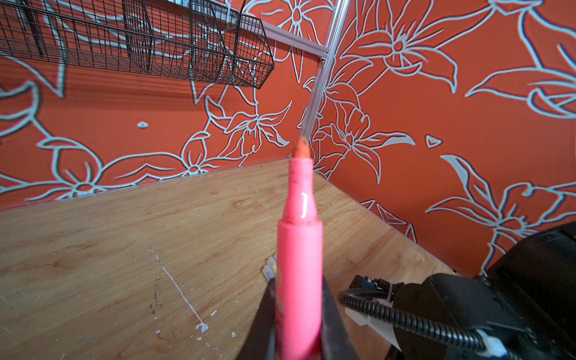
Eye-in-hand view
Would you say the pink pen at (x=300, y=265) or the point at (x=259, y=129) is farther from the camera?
The point at (x=259, y=129)
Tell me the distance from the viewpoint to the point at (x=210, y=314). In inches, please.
12.1in
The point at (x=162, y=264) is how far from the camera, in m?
0.352m
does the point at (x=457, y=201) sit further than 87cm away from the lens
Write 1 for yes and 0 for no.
0
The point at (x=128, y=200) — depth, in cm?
44.8cm
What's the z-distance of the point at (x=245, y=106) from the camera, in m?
0.634m
